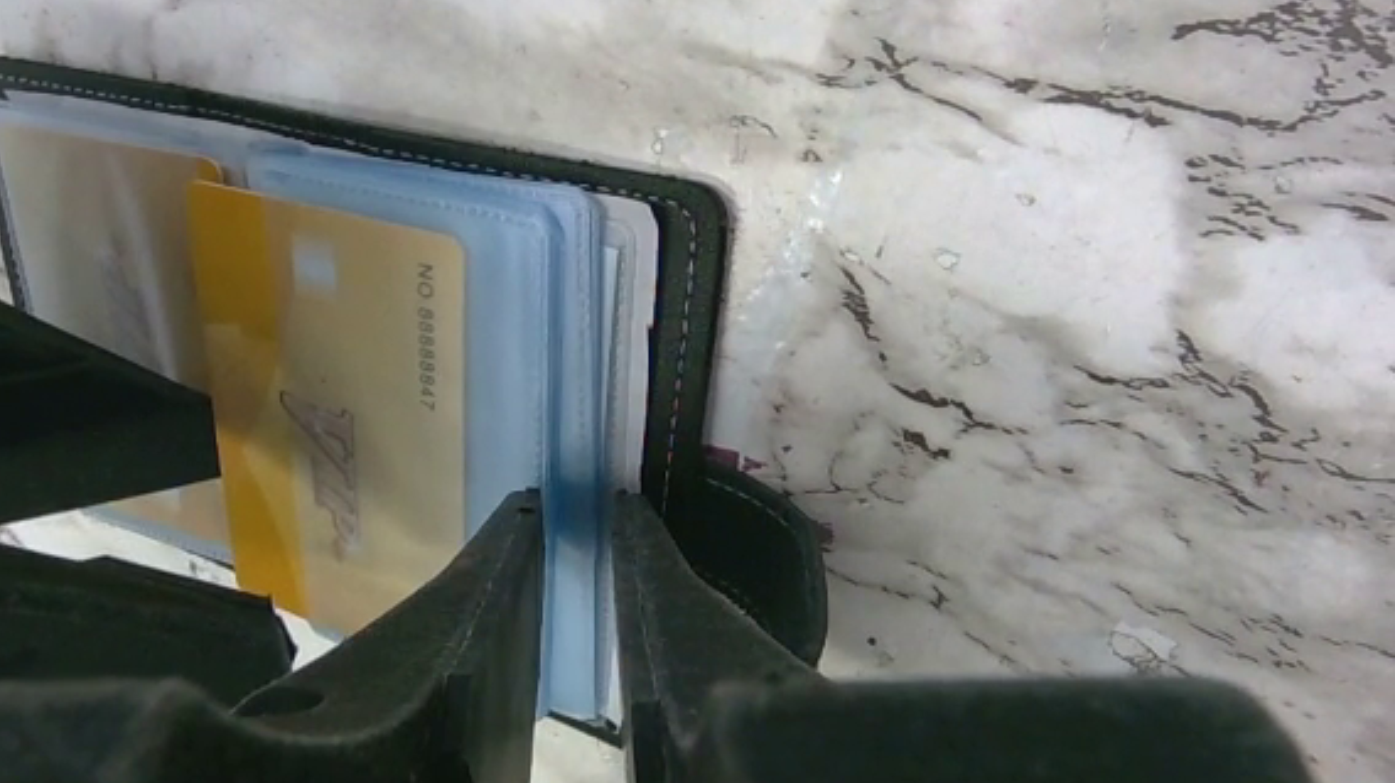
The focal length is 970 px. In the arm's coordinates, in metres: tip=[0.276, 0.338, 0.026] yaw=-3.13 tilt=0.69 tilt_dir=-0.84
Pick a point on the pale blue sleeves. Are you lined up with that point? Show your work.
Pale blue sleeves: pixel (573, 359)
Where the gripper would land, going straight down: (585, 510)
Offset right in the picture ≈ -0.002 m
Offset up in the picture ≈ 0.024 m
Picture right, in the arm's axes = (cos(yaw), sin(yaw)) = (cos(-3.13), sin(-3.13)) = (-1.000, -0.012)
Picture up, in the arm's axes = (-sin(yaw), cos(yaw)) = (0.012, -1.000)
Move = offset right × picture right + offset up × picture up = -0.002 × (-1.000, -0.012) + 0.024 × (0.012, -1.000) = (0.002, -0.024) m
Goal = tip + move = (0.276, 0.338) + (0.002, -0.024) = (0.278, 0.314) m
Length of the move = √(0.002² + (-0.024)²) = 0.024 m
Lined up (within 0.02 m)? 0.024 ≥ 0.02, so no
